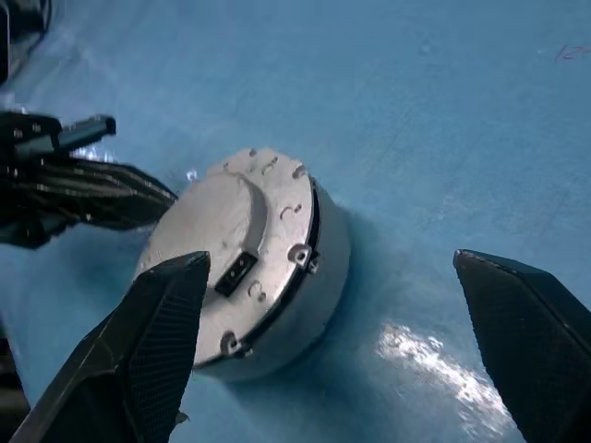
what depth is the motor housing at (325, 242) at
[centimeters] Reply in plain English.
The motor housing at (325, 242) has a depth from the camera of 13.7 centimeters.
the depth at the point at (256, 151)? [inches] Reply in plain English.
The camera sees the point at (256, 151) at a depth of 6.5 inches.
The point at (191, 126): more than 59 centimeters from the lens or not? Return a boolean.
False
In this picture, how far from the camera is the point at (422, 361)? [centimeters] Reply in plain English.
The point at (422, 361) has a depth from the camera of 13.6 centimeters.
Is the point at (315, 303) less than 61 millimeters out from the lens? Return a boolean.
False
